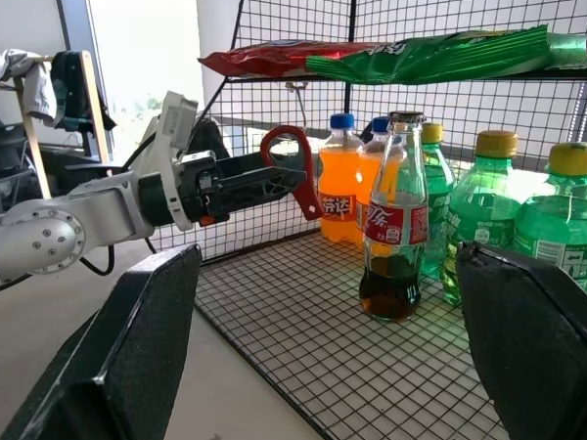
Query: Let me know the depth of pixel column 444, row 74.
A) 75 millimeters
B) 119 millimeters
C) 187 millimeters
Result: C
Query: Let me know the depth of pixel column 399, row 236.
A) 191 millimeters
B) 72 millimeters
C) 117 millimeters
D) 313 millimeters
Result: D
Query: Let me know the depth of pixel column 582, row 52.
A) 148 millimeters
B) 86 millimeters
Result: A
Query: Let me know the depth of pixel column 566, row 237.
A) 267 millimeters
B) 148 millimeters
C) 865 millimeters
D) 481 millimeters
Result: A
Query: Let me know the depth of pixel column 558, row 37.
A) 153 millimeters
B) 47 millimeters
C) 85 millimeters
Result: A
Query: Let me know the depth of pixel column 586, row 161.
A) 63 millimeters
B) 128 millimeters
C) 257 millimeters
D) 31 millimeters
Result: C
